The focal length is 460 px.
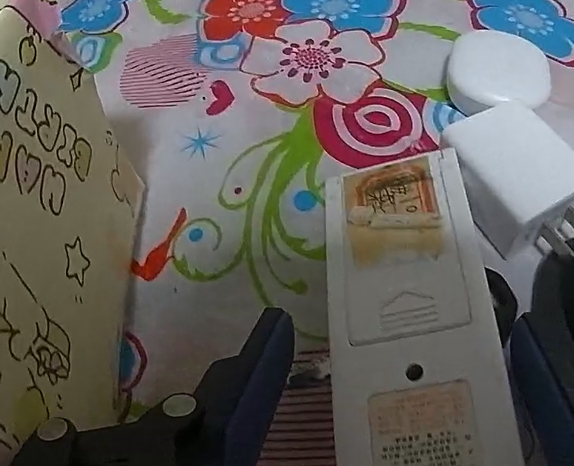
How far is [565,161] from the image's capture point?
129 millimetres

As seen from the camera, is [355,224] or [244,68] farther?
[244,68]

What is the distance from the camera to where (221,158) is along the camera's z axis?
0.596 ft

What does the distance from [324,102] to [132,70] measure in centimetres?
11.2

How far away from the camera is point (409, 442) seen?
9.4 centimetres

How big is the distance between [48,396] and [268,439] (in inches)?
2.49

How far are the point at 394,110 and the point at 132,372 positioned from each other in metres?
0.144

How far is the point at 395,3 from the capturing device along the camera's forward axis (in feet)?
0.750

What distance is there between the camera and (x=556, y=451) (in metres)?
0.071

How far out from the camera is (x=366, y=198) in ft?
0.441

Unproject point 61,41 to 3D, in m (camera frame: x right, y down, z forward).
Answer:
(-0.068, -0.052, 0.112)

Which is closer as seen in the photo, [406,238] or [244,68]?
[406,238]

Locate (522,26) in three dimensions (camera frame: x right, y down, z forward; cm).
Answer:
(12.6, -11.5, 20.9)

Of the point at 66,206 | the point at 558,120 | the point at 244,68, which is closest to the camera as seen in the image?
the point at 66,206

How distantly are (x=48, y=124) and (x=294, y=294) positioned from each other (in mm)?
91

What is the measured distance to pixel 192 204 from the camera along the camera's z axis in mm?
172

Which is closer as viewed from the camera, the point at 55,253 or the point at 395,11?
the point at 55,253

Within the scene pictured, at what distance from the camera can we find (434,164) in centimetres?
13.2

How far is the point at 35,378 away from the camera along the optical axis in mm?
94

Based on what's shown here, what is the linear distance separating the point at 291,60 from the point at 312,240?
10.1 centimetres

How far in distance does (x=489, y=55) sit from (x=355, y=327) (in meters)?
0.135

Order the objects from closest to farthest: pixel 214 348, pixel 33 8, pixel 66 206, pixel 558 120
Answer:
1. pixel 33 8
2. pixel 66 206
3. pixel 214 348
4. pixel 558 120

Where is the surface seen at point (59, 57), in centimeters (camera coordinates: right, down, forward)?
(-6.7, -4.7, 11.1)
